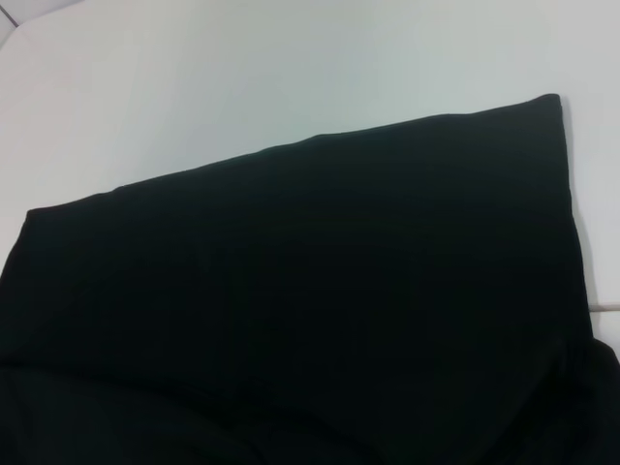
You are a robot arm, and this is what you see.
Range to the point at [76, 287], in centimeters?

53 cm

does the point at [493, 177] exceed 94 cm in distance from the camera
Reply YES or NO.

NO

Say the depth of the point at [484, 55]. Use centimeters.

50 cm

